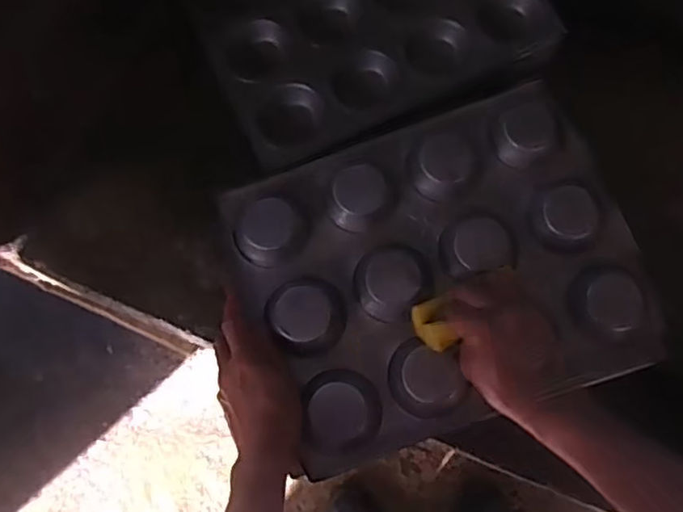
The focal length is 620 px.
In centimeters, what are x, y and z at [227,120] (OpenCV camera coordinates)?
(-11.6, -13.9, 64.3)

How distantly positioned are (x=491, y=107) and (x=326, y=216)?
0.182 m

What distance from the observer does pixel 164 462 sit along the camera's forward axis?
4.125 feet

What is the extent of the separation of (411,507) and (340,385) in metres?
0.830

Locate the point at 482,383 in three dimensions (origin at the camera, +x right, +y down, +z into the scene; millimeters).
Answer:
(105, 95, 454)

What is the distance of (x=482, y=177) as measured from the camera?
1.791 feet

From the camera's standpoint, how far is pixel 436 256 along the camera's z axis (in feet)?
1.771

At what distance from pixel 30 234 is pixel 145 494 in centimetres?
80.4

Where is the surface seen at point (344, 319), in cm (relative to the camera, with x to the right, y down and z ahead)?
(0.3, 5.4, 52.5)

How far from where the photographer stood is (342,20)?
604 mm

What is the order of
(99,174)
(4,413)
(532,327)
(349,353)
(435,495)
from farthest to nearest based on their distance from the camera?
(4,413)
(435,495)
(99,174)
(349,353)
(532,327)

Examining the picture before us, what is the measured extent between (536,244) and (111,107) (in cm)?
41.0

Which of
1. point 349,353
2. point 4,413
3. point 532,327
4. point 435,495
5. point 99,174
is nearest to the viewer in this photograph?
point 532,327

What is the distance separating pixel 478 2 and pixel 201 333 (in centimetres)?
41.5

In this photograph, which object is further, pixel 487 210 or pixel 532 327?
pixel 487 210

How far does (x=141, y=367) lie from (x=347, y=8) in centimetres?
97.4

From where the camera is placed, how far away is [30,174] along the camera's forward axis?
57.6 centimetres

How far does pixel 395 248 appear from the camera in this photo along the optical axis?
0.528 meters

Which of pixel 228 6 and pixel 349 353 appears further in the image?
pixel 228 6

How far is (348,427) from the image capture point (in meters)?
0.493

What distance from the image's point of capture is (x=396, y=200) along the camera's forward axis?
1.814 feet

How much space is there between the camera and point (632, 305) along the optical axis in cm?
49.4
